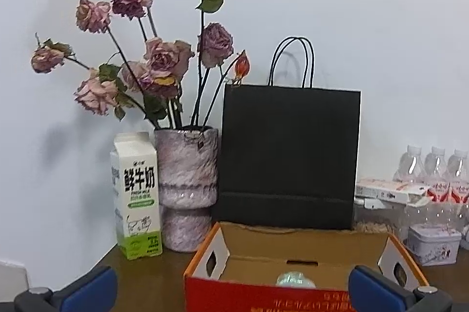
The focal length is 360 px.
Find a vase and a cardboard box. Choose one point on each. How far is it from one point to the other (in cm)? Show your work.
Vase: pixel (187, 154), depth ≈ 65.3 cm
Cardboard box: pixel (244, 290), depth ≈ 44.2 cm
Offset in the image plane ≈ 20.9 cm
Depth offset = 65.3 - 44.2 = 21.1 cm
Straight-line distance = sqrt(offset in the image plane^2 + depth offset^2) = sqrt(20.9^2 + 21.1^2) = 29.7 cm
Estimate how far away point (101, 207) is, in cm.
82.6
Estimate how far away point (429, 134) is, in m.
0.722
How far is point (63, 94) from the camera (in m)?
0.780
